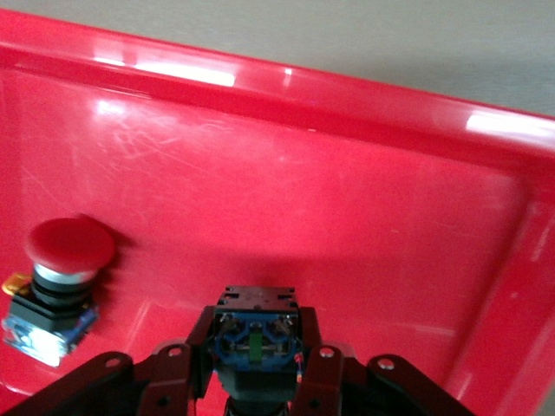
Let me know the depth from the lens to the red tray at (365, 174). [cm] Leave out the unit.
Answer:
16.0
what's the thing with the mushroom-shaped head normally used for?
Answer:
It's a push button, normally pressed to stop a machine in an emergency.
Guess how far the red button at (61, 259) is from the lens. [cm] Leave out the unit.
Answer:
15.8
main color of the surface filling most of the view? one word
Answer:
Red
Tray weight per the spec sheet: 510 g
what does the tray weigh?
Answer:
The tray weighs 510 g.
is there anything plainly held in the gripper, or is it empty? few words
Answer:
Nothing plainly held
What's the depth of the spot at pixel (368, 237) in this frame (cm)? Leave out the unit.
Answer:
17.0
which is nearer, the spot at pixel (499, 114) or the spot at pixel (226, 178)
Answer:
spot at pixel (499, 114)
